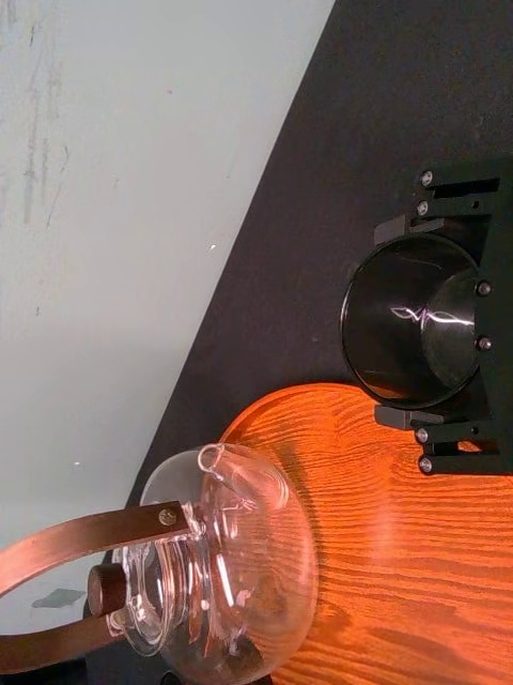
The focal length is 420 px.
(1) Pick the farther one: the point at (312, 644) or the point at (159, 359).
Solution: point at (159, 359)
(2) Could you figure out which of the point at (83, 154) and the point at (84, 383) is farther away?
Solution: point at (84, 383)
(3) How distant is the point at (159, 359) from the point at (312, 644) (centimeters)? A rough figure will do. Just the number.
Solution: 27
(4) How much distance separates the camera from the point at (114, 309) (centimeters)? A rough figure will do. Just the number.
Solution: 37
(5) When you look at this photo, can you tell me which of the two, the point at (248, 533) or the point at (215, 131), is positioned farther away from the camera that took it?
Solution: point at (215, 131)
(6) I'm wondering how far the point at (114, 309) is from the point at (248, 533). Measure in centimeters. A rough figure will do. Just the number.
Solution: 22
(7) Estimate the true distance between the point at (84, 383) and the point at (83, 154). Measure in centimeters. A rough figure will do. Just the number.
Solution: 21
